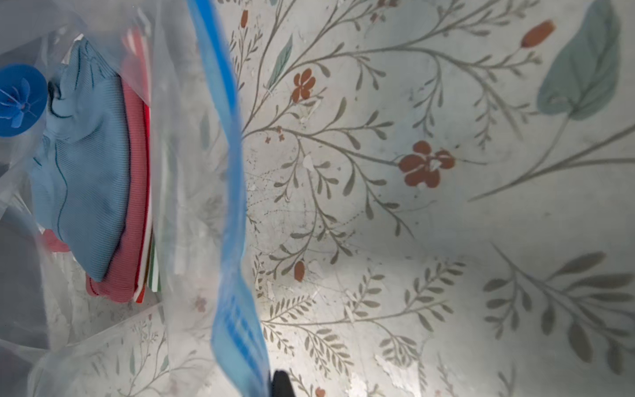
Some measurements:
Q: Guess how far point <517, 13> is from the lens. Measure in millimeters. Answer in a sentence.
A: Point <517, 13> appears at a camera distance of 118 mm.
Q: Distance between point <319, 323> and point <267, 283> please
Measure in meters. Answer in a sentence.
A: A string stretched from point <319, 323> to point <267, 283> would measure 0.041 m.
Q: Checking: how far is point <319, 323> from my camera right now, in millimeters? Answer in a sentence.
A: Looking through the camera, point <319, 323> is about 157 mm away.
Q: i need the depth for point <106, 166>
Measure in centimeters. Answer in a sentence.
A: Point <106, 166> lies at roughly 20.6 cm from the camera.
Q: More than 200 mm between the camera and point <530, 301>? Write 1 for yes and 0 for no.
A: 0
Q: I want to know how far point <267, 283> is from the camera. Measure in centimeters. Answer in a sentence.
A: The camera sees point <267, 283> at a depth of 17.8 cm.
